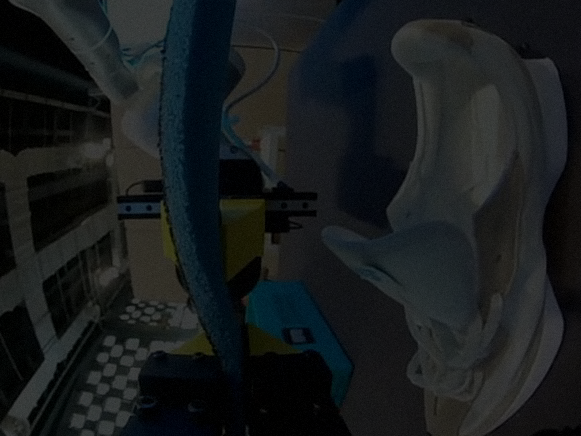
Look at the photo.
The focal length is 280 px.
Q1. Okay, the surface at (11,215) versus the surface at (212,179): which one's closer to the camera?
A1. The surface at (212,179)

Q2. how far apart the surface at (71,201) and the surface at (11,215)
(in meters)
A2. 1.77 meters

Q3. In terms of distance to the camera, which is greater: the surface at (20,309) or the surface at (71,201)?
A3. The surface at (71,201)

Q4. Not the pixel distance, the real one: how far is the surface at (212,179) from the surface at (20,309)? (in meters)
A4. 5.98 meters

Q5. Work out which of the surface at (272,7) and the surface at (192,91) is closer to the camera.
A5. The surface at (192,91)

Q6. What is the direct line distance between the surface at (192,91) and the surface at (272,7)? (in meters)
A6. 2.40 meters

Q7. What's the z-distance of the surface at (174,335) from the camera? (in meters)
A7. 5.95 meters

